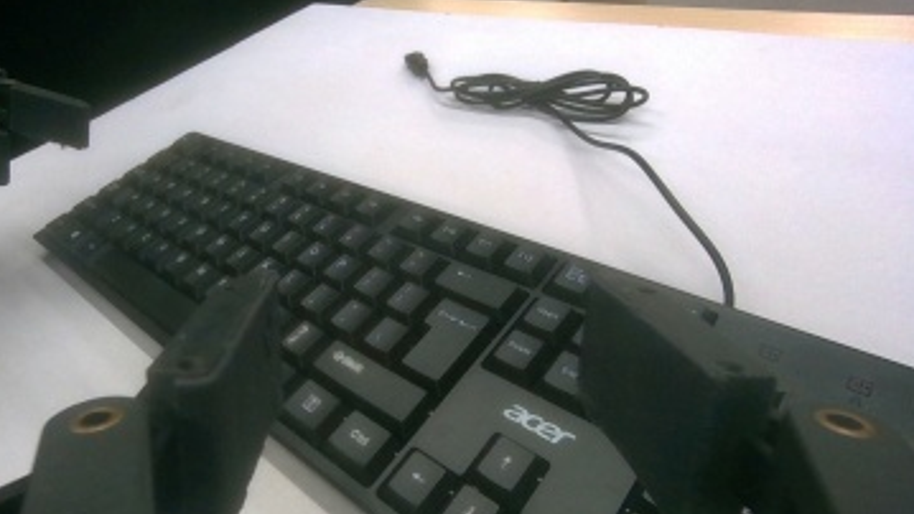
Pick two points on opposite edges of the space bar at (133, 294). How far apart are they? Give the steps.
Actual span ≈ 2.2 cm
Endpoints: (122, 309), (151, 273)
Span in pixels = √((151 − 122)² + (309 − 273)²) = 46 px
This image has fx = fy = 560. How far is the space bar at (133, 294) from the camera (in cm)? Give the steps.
Distance from the camera = focal length × actual span ÷ span in pixels = 560 × 2.2 ÷ 46 = 26.8 cm
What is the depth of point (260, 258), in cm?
26.5
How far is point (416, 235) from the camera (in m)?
0.252
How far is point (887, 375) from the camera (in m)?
0.159
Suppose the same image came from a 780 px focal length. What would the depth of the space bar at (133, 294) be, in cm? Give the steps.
Distance from the camera = focal length × actual span ÷ span in pixels = 780 × 2.2 ÷ 46 = 37.3 cm
